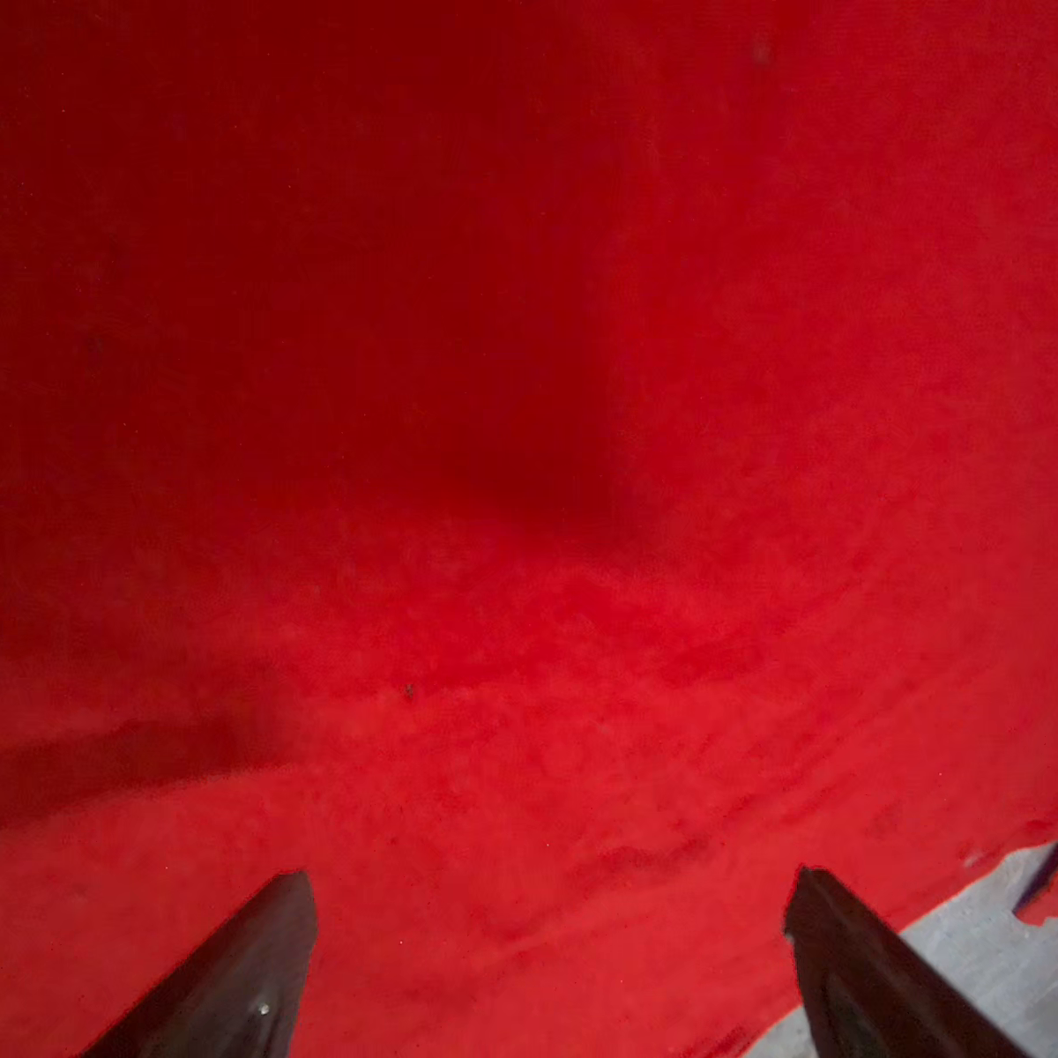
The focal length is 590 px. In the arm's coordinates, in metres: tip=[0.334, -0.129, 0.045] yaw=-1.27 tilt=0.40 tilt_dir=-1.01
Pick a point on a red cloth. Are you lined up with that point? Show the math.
Red cloth: at (543, 468)
Going straight down, the gripper lands at: (483, 741)
Gap right in the image ≈ 0.014 m
Gap up in the image ≈ 0.055 m
Image right, in the arm's axes = (cos(yaw), sin(yaw)) = (cos(-1.27), sin(-1.27)) = (0.296, -0.955)
Image up, in the arm's axes = (-sin(yaw), cos(yaw)) = (0.955, 0.296)
Move = gap right × image right + gap up × image up = 0.014 × (0.296, -0.955) + 0.055 × (0.955, 0.296) = (0.057, 0.003) m
Goal = tip + move = (0.334, -0.129) + (0.057, 0.003) = (0.391, -0.126) m
Length of the move = √(0.057² + 0.003²) = 0.057 m
Lined up (within 0.02 m)? 0.057 ≥ 0.02, so no
